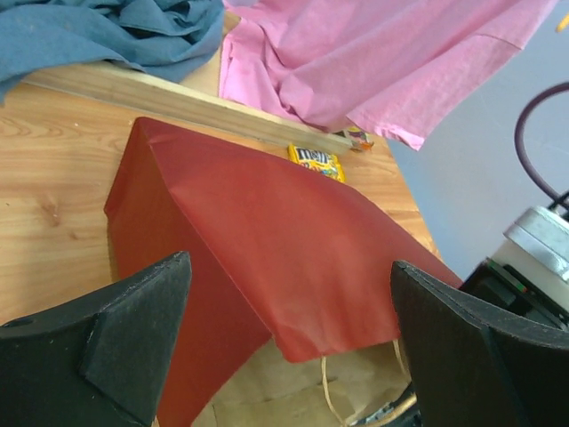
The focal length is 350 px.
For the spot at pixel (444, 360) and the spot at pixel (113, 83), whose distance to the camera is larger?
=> the spot at pixel (113, 83)
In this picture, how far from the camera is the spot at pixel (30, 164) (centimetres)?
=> 34.7 centimeters
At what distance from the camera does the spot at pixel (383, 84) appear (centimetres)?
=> 52.6 centimeters
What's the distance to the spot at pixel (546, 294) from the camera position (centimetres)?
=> 22.6 centimeters
